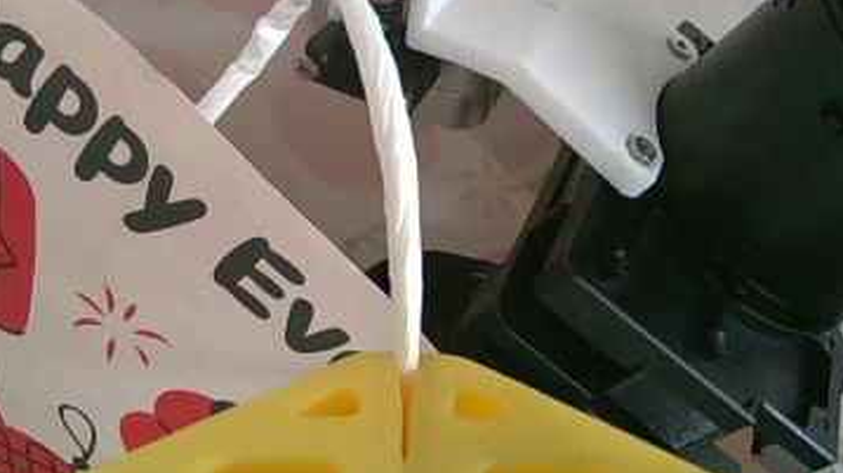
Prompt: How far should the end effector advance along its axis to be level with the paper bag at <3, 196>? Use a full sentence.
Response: The forward distance from the fingertips along the approach axis to the paper bag at <3, 196> is 8.4 cm.

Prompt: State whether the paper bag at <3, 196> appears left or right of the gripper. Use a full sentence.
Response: To reach the paper bag at <3, 196>, the hand has to go left.

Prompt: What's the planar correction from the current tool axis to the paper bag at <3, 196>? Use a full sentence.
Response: In the end effector's frame, pointing the fingers straight at the paper bag at <3, 196> calls for a shift of 8.3 cm left and 3.2 cm down.

